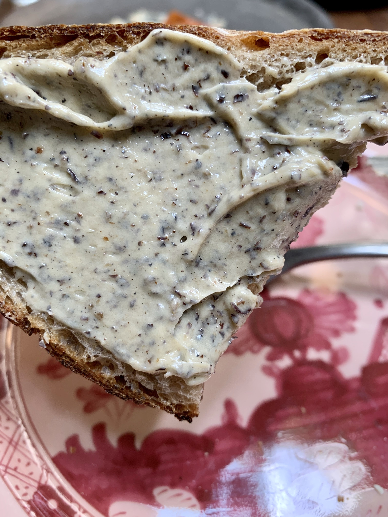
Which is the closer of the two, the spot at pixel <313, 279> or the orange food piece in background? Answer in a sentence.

It's the spot at pixel <313, 279>.

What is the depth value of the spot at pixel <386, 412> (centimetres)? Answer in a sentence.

It's about 23.2 cm away.

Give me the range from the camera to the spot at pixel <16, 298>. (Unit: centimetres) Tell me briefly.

18.8 cm.

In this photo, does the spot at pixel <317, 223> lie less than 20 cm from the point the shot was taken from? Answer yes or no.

no

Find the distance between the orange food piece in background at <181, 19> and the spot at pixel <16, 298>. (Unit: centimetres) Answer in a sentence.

I get 24.0 cm.

